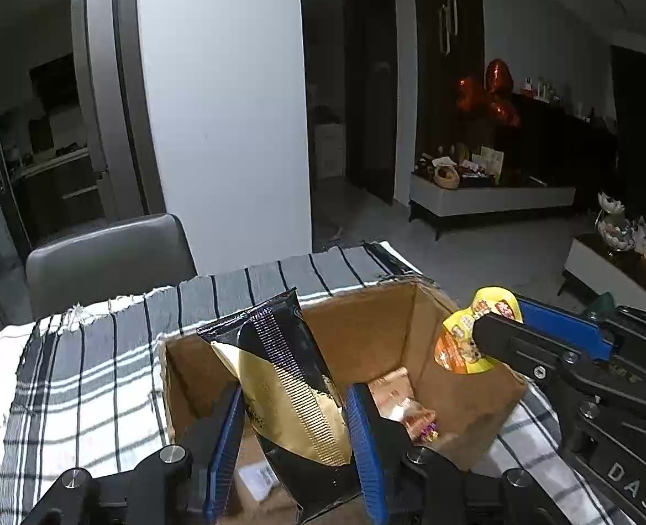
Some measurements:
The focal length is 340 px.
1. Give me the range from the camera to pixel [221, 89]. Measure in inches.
43.3 inches
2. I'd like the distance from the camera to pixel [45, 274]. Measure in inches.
20.2 inches
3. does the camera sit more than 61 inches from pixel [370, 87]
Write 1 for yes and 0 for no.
1
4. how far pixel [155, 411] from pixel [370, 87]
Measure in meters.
3.108 meters
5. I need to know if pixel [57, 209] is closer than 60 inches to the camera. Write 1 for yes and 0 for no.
0
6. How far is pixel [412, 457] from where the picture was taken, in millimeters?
72 millimeters
